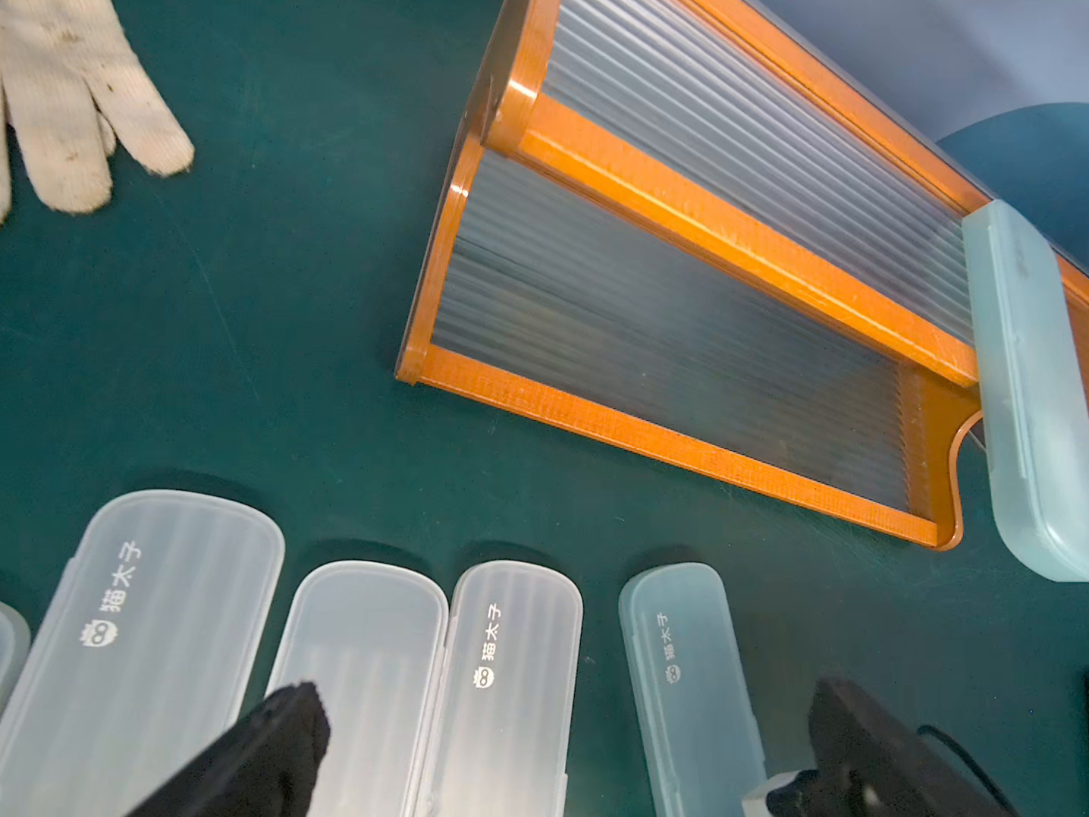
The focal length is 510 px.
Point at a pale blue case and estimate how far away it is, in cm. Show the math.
Pixel: (1039, 397)
Edge pixels: (992, 202), (1063, 582)
Size in pixels = sqrt((1063 - 992)^2 + (582 - 202)^2) = 387 px
Real size: about 20.3 cm
Distance from the camera = focal length * real size / size in pixels = 510 * 20.3 / 387 = 26.8 cm
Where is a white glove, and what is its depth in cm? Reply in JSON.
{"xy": [6, 65], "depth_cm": 23.4}
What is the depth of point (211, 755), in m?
0.07
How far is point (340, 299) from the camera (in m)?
0.29
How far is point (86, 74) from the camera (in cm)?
25.1
